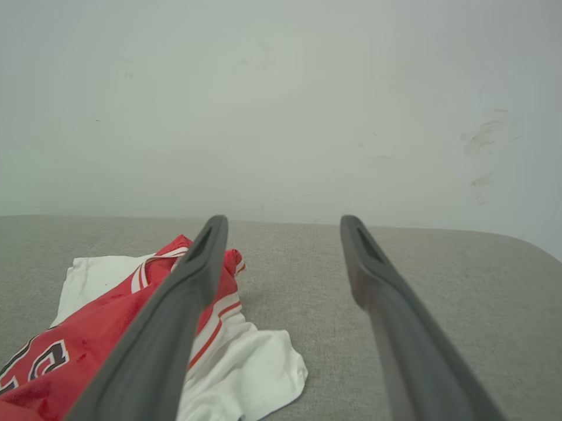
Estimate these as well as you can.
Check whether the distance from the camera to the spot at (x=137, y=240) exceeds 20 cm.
Yes

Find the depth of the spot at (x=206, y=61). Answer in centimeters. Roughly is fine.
Approx. 57 cm

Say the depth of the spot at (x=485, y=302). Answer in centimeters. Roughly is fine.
Approx. 30 cm

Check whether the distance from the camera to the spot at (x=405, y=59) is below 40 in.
Yes

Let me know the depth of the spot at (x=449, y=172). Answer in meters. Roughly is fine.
Approx. 0.59 m

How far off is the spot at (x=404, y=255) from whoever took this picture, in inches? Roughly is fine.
Approx. 15 in

